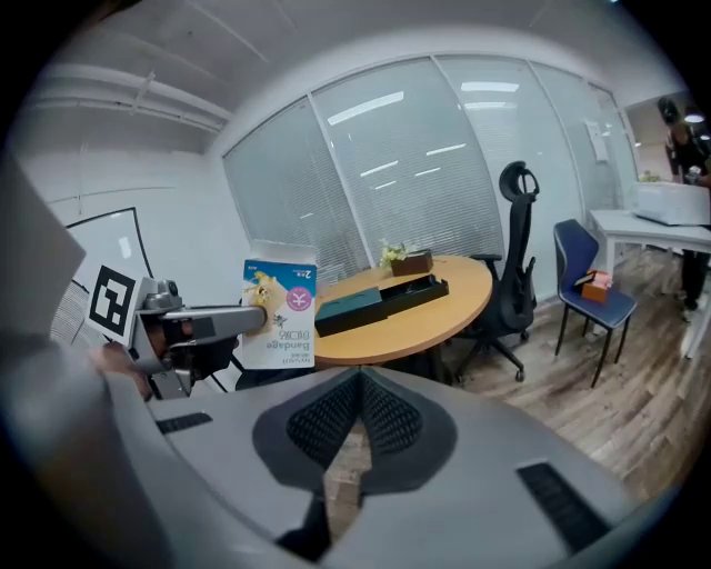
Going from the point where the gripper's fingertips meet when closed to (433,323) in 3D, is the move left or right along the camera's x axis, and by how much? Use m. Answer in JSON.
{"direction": "right", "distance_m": 0.205}

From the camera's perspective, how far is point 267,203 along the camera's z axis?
4.394 feet

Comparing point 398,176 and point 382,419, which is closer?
point 382,419

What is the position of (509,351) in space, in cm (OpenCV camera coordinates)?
(94.6, 42.3, 80.0)

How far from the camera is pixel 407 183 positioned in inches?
43.29

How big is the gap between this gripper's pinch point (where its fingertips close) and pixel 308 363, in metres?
0.114

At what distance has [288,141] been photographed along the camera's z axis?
1.118m

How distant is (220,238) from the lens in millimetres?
1226

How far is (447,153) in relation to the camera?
95.6 centimetres

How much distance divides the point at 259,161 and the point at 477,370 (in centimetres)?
244.6

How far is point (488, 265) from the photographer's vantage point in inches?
41.03

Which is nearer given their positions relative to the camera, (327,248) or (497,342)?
(497,342)

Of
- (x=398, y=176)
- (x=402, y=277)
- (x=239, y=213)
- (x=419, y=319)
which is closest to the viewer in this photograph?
(x=419, y=319)

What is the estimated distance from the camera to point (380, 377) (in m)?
0.090

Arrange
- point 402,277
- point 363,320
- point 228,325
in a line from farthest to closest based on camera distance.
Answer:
point 402,277
point 363,320
point 228,325

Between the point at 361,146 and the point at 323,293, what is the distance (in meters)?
1.131

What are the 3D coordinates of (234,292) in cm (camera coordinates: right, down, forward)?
(-109.7, 7.5, 129.2)

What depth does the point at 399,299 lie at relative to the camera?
52.7cm

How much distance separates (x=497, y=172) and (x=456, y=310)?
4.170ft

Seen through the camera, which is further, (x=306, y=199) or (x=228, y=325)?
(x=306, y=199)

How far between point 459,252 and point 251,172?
6.482 feet

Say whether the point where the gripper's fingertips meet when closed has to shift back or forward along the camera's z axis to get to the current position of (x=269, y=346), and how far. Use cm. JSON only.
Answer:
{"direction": "forward", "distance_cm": 7.2}

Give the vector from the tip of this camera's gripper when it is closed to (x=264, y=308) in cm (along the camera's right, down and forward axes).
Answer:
(-10.2, -2.5, 7.2)

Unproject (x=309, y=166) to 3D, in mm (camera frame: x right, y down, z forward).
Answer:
(-402, -965, 1174)

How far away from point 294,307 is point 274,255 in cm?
6.7

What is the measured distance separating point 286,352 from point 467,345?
1423mm

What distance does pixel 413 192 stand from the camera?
1.112 meters
